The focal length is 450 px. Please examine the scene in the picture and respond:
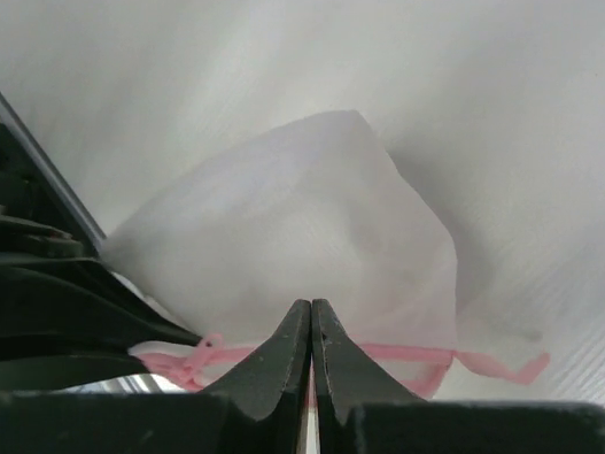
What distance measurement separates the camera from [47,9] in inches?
18.21

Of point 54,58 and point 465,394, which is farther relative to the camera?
point 54,58

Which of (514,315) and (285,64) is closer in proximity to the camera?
(514,315)

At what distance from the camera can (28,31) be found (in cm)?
47.6

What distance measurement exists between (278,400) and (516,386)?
0.740 feet

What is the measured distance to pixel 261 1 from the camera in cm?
34.4

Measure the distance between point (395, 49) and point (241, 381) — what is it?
0.868 ft

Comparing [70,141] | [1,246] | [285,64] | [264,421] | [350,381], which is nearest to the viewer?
[264,421]

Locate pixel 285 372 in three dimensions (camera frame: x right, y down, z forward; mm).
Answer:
(-3, 28, 86)

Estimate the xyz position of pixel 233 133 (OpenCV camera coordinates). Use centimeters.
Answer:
(-5.2, -7.1, 34.9)

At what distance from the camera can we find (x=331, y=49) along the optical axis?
1.032ft

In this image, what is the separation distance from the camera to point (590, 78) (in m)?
0.240

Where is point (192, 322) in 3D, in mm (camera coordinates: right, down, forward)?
(-56, 49, 232)

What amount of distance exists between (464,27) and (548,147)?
90 mm

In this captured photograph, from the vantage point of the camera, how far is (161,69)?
388 mm

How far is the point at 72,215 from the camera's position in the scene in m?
0.422

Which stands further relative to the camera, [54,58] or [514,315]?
[54,58]

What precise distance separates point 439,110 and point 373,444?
273 mm

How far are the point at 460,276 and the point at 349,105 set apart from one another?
0.135 m

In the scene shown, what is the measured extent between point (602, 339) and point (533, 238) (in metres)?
0.064

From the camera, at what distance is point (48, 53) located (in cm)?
45.8

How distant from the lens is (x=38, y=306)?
16.0 cm

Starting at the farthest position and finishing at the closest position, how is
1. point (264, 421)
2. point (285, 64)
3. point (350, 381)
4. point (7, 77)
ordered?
point (7, 77) → point (285, 64) → point (350, 381) → point (264, 421)
